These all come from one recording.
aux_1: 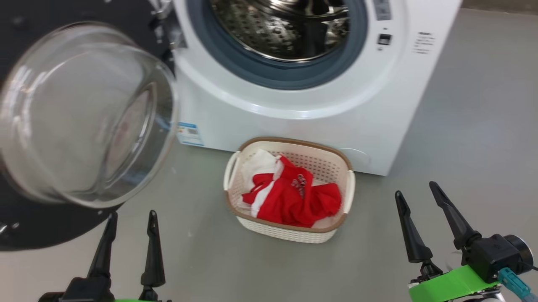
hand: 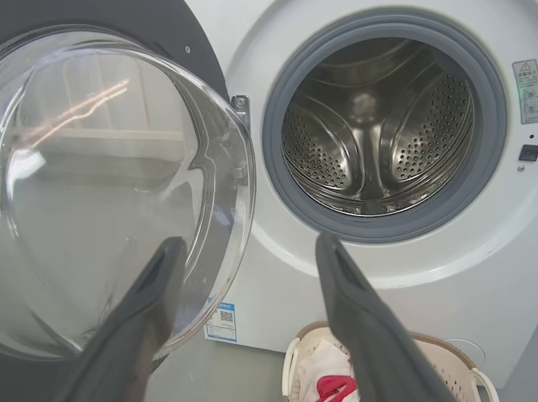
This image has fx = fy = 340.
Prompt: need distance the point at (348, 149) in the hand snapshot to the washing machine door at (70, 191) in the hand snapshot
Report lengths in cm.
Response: 69.1

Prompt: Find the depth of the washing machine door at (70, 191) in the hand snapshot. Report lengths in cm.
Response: 21.8

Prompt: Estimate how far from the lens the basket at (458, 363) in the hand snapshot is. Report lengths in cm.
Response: 53.1

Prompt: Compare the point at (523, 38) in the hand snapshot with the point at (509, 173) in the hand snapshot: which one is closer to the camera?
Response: point at (523, 38) in the hand snapshot

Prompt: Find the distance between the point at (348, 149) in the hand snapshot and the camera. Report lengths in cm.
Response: 81.7

